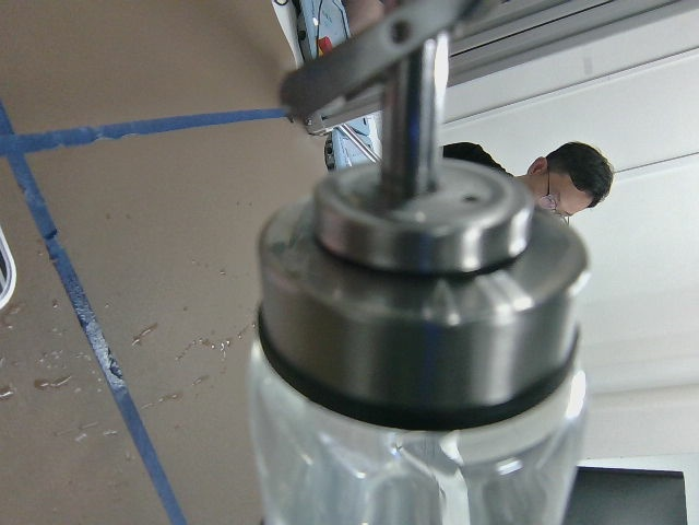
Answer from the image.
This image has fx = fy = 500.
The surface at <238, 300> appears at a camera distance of 412 mm.
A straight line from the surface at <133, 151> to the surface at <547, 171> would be 1276 mm long.
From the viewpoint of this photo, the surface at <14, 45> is 270 mm away.
